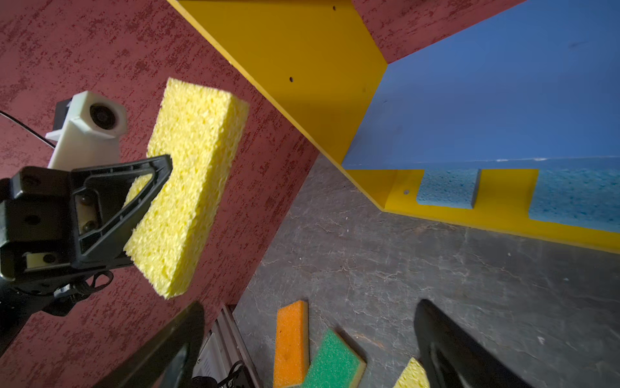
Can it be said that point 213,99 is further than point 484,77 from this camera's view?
No

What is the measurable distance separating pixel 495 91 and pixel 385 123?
119 millimetres

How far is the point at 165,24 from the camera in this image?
0.512 metres

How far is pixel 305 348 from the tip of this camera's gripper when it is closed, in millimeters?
346

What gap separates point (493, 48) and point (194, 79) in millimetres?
593

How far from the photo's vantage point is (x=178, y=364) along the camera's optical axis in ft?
0.263

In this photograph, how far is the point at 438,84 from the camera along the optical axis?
269 mm

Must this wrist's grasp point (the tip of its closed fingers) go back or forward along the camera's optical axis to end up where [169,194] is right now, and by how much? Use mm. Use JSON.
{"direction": "forward", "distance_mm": 47}

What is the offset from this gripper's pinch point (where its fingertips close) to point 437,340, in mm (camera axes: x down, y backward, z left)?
(1, 16, -49)

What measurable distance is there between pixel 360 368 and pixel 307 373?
91 millimetres

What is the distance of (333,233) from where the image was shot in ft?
1.560

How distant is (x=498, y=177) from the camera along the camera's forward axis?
29.0cm

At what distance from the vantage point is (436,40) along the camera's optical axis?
470 mm

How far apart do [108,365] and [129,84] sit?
0.613 m

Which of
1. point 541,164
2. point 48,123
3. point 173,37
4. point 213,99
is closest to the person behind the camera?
point 213,99

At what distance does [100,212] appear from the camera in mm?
155

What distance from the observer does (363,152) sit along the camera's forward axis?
30.8 cm

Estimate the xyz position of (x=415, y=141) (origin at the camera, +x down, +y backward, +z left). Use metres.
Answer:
(-0.050, -0.249, -0.126)

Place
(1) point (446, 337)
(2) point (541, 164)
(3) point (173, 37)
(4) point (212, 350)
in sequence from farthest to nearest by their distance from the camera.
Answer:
(4) point (212, 350) > (3) point (173, 37) > (2) point (541, 164) > (1) point (446, 337)

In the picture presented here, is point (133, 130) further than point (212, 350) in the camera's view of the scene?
No

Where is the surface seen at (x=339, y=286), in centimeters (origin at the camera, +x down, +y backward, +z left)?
(16.8, -39.7, -6.2)

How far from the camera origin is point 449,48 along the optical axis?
0.945ft

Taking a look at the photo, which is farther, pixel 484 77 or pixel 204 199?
pixel 484 77

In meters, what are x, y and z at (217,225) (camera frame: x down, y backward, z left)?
(0.099, -0.615, 0.247)

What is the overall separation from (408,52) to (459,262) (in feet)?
1.535

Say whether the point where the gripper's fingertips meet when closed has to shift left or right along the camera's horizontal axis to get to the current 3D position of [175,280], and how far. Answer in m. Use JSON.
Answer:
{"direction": "left", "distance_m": 0.076}

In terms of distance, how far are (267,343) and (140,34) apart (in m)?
0.692
